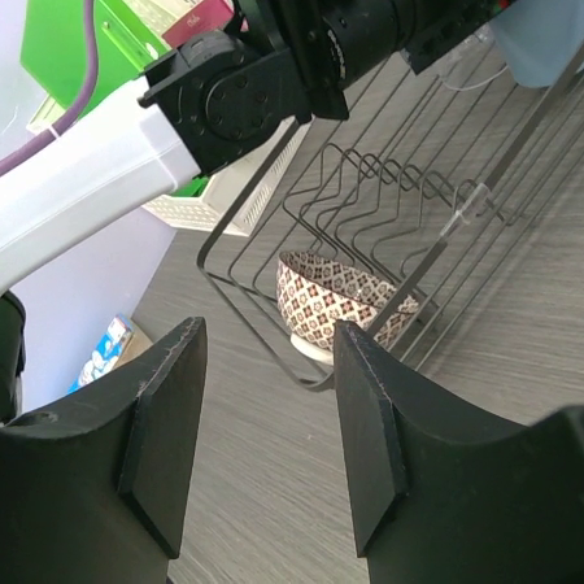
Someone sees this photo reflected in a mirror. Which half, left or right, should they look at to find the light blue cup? left
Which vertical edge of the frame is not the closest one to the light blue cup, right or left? left
